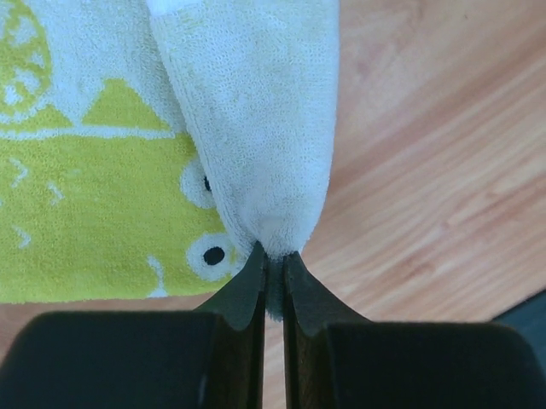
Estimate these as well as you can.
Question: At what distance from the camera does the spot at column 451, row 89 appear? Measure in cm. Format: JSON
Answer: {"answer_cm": 13.4}

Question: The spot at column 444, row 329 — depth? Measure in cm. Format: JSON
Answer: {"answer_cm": 3.3}

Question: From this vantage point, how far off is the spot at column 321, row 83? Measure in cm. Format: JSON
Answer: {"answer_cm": 11.3}

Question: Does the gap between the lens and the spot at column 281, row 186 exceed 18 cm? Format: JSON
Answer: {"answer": false}

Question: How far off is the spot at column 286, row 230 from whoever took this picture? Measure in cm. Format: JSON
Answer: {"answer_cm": 12.4}

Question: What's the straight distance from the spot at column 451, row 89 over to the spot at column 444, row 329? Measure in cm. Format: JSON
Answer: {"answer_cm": 12.9}

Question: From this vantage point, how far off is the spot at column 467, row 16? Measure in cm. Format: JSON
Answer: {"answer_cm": 12.3}

